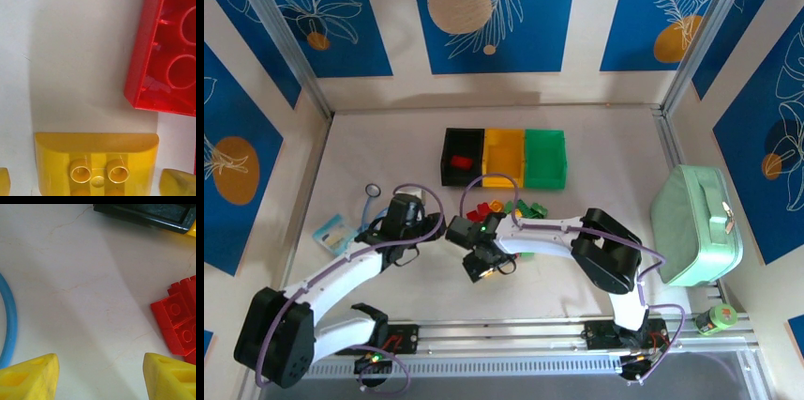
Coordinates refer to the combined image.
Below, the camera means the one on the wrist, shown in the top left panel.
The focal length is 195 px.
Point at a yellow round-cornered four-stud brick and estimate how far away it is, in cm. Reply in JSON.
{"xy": [96, 158], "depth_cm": 9.1}
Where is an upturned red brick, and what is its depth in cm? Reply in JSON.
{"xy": [182, 54], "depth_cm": 6.8}
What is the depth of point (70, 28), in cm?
8.5
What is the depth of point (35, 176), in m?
0.112
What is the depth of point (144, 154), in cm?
9.1
